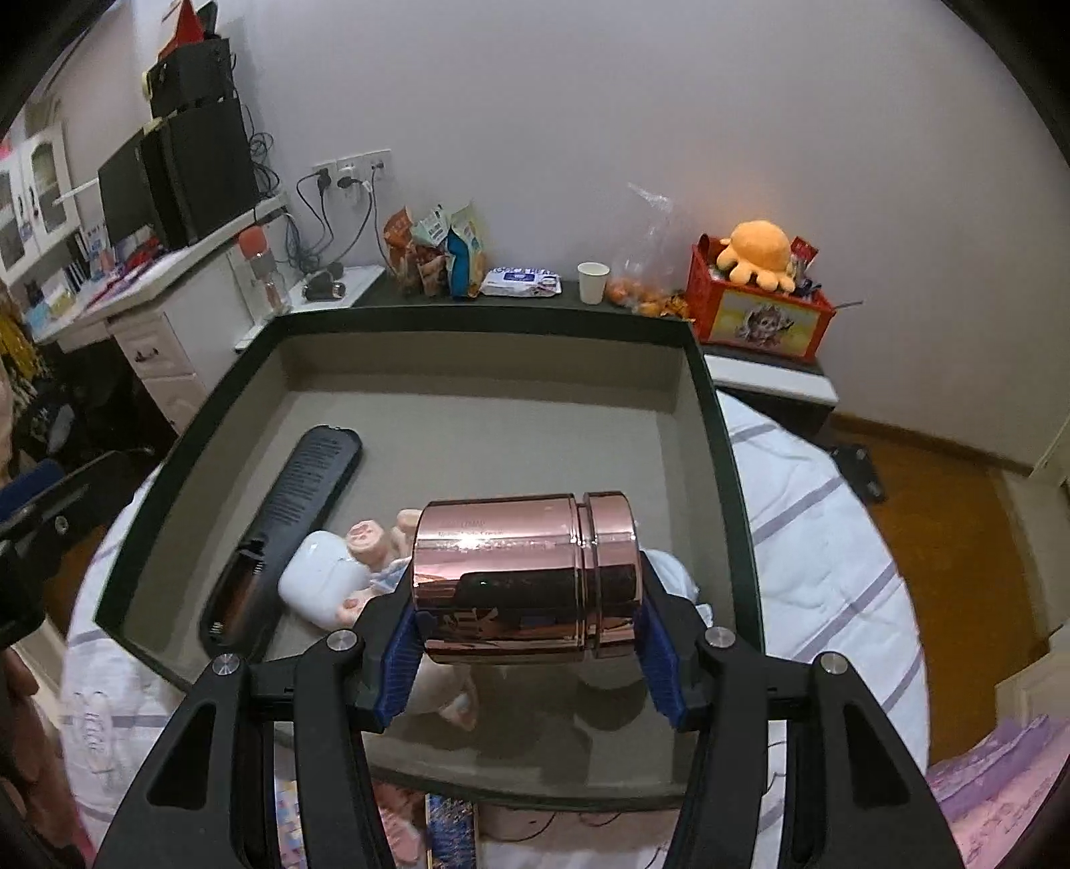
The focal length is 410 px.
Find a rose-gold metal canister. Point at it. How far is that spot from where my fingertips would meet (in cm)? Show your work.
Where the fingertips would meet: pixel (530, 571), depth: about 12.9 cm
Rose-gold metal canister: pixel (540, 577), depth: about 9.1 cm
Ahead = object depth - fingertip depth = 9.1 - 12.9 = -3.8 cm
Right of the fingertips: about 0.2 cm
Down from the fingertips: about -0.9 cm
Total distance = sqrt(ahead^2 + right^2 + down^2) = sqrt((-3.8)^2 + 0.2^2 + (-0.9)^2) = 3.9 cm
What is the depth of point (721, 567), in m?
0.147
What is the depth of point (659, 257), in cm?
85.1
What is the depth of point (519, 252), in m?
0.979
